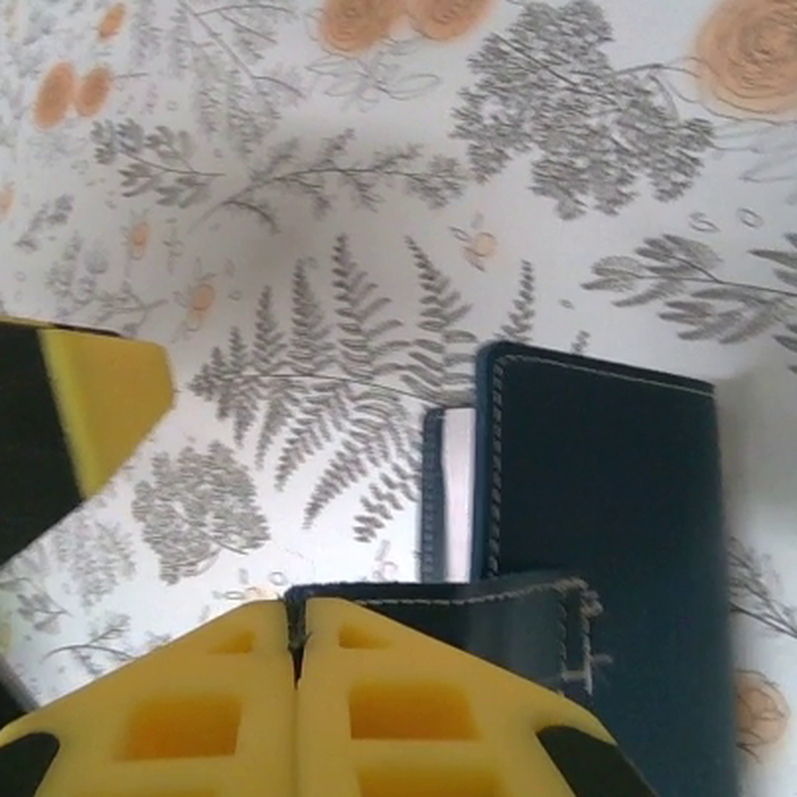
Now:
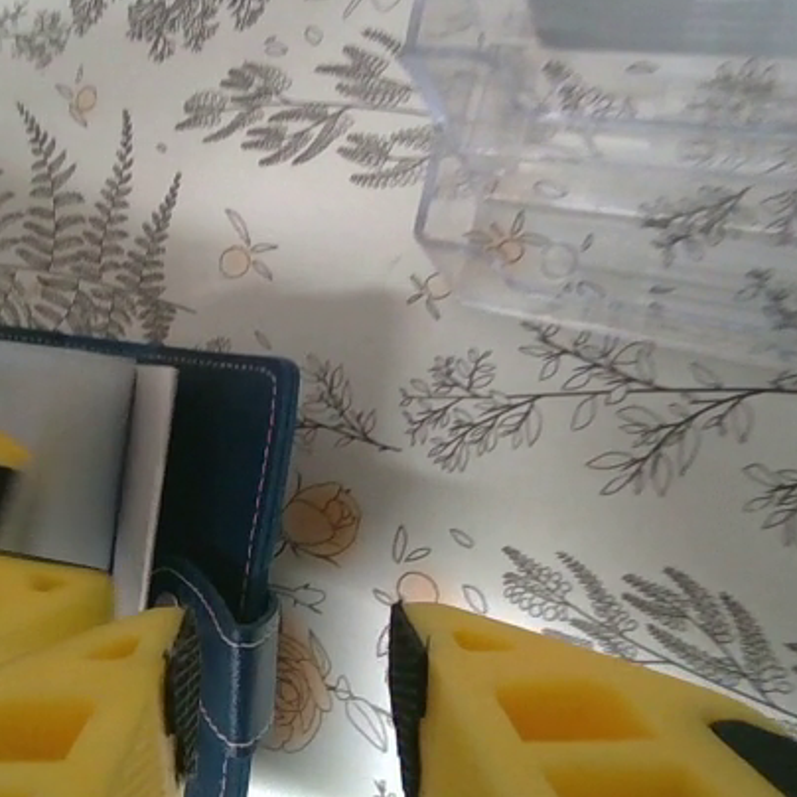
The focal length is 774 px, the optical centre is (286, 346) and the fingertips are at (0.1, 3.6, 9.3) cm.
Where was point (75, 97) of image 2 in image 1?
[472, 242]
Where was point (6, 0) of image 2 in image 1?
[400, 141]
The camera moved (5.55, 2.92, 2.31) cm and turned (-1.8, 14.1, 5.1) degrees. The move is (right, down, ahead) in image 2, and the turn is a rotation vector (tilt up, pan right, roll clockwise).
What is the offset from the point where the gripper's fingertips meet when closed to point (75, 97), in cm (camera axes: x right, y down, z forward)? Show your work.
Same point in image 1: (472, 242)
Lens distortion: small
With the camera's turn undone = (472, 242) rotated by (1.8, -14.1, -5.1) degrees = (268, 213)
Shift in x = 268 - 75 = 193 px
Pixels from centre = 268 - 286 = -18 px
Depth = (focal length * move right - pixels from centre * move ahead) / shift = (774 * 5.55 - (-18) * 2.31) / 193 = (4295.7 - (-41.58)) / 193 = 4337.28 / 193 = 22.5 cm
Right of the camera = (x - centre x) * depth / focal length = (75 - 286) * 22.5 / 774 = -6.1 cm
Down from the camera = (y - centre y) * depth / focal length = (97 - 346) * 22.5 / 774 = -7.2 cm
From the fingertips = (right, down, depth) - fingertips = (-6.1, -7.2, 22.5) - (0.1, 3.6, 9.3) = (-6.2, -10.8, 13.2) cm
Would closing now pinch that exact spot? no
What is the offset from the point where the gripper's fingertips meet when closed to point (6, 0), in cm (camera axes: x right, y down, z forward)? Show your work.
Same point in image 1: (400, 141)
Lens distortion: small
With the camera's turn undone = (400, 141) rotated by (1.8, -14.1, -5.1) degrees = (189, 114)
Shift in x = 189 - 6 = 183 px
Pixels from centre = 189 - 286 = -97 px
Depth = (focal length * move right - pixels from centre * move ahead) / shift = (774 * 5.55 - (-97) * 2.31) / 183 = (4295.7 - (-224.07)) / 183 = 4519.77 / 183 = 24.7 cm
Right of the camera ≈ -9.0 cm
Down from the camera ≈ -11.2 cm
From the fingertips = (right, down, depth) - fingertips = (-9.0, -11.2, 24.7) - (0.1, 3.6, 9.3) = (-9.1, -14.8, 15.4) cm
Would closing now pinch that exact spot? no
